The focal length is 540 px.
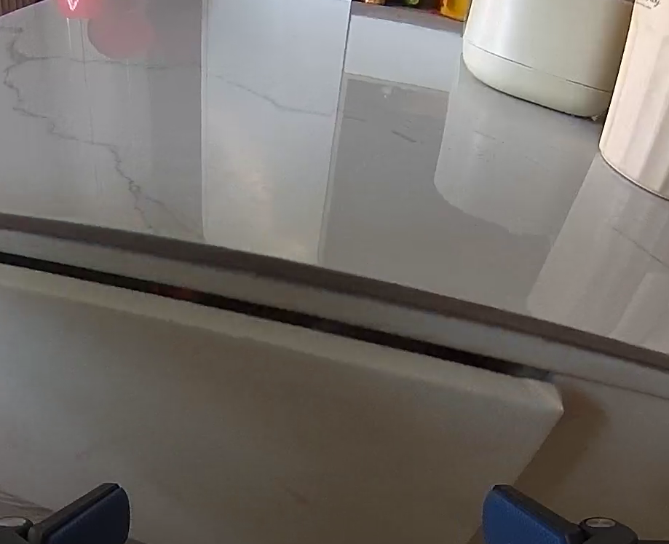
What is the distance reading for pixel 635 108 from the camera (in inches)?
11.73

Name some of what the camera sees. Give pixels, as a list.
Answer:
- marble countertop [223, 108]
- cream tub [537, 36]

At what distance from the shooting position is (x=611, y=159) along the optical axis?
0.321 meters

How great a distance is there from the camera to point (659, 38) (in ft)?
0.865

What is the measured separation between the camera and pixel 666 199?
0.971 feet

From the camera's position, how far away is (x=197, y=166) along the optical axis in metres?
0.245
